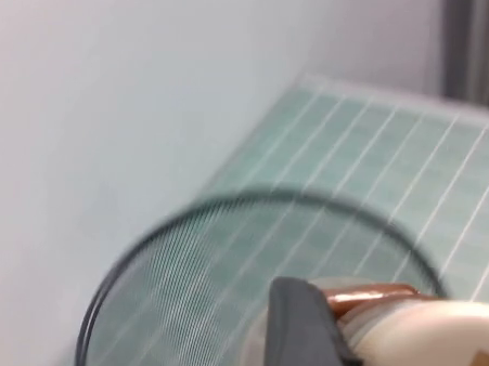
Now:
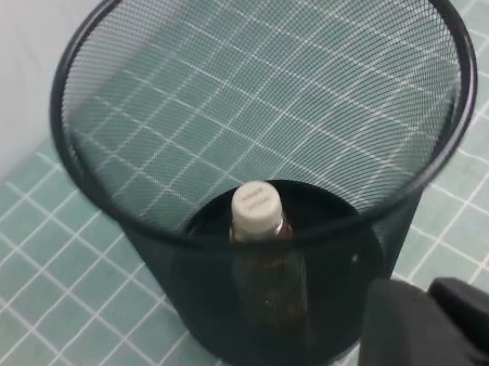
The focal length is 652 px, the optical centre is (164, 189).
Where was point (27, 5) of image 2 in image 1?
[42, 234]
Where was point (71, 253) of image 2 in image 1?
out of view
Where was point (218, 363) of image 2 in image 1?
out of view
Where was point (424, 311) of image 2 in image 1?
on the gripper
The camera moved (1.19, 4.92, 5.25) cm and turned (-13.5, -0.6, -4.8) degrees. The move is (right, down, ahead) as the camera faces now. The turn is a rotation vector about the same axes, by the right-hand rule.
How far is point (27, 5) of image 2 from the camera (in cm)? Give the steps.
Same point in image 1: (42, 234)
Lens distortion: small
With the camera's turn undone = (42, 234) rotated by (13.5, 0.6, 4.8) degrees = (51, 69)
Shift in y = 69 − 5 = 64 px
Pixels from centre = 69 − 189 = -120 px
Depth = (focal length × move down − pixels from centre × move ahead) / shift = (652 × 4.92 − (-120) × 5.25) / 64 = (3207.84 − (-630)) / 64 = 3837.84 / 64 = 60.0 cm
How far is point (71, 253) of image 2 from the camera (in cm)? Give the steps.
Same point in image 1: out of view, so can't triangulate
Depth ≈ 65.0 cm
